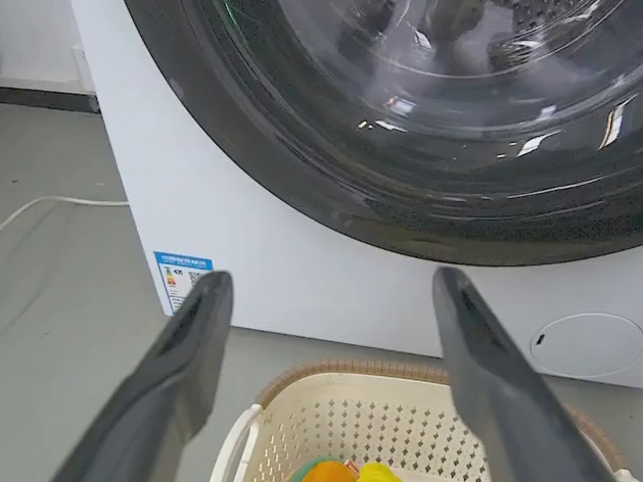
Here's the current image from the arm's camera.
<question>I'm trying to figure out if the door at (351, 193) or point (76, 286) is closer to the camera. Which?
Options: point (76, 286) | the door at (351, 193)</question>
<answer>the door at (351, 193)</answer>
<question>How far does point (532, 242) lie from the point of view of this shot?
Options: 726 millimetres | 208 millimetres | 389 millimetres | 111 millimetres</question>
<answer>389 millimetres</answer>
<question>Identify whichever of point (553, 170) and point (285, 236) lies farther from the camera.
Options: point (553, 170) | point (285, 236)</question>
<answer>point (285, 236)</answer>
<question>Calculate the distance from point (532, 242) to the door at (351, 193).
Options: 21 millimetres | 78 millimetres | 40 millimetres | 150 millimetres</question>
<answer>150 millimetres</answer>
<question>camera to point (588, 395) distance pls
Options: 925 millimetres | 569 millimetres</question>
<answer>569 millimetres</answer>
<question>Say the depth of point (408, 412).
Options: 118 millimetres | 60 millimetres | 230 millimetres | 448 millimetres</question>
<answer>448 millimetres</answer>
